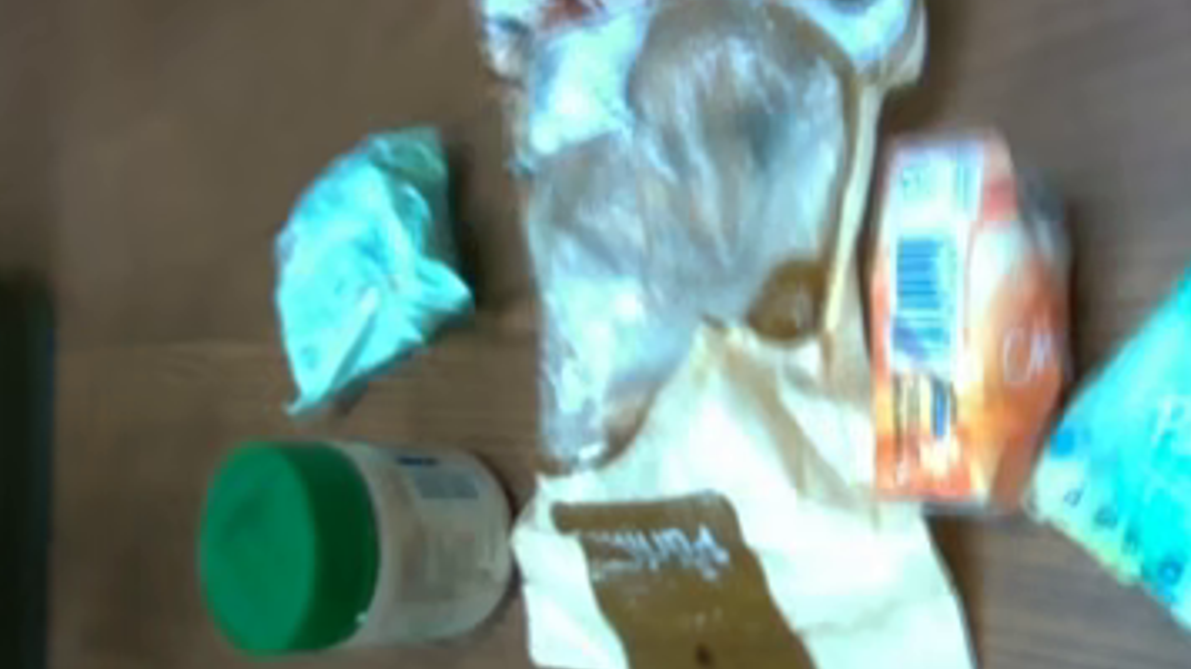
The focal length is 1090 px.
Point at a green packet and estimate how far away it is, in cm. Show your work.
Pixel: (369, 282)
Edge pixels: (344, 157), (383, 368)
Span in pixels = sqrt((383 - 344)^2 + (368 - 157)^2) = 215 px
Physical span ≈ 7.6 cm
Distance = focal length * physical span / span in pixels = 1090 * 7.6 / 215 = 38.5 cm
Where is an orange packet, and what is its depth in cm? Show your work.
Pixel: (965, 279)
Edge pixels: (966, 138), (966, 506)
Span in pixels = 506 - 138 = 368 px
Physical span ≈ 7.4 cm
Distance = focal length * physical span / span in pixels = 1090 * 7.4 / 368 = 21.9 cm
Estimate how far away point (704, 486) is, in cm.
27.4
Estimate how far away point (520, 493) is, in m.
0.37
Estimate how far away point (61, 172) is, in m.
0.64
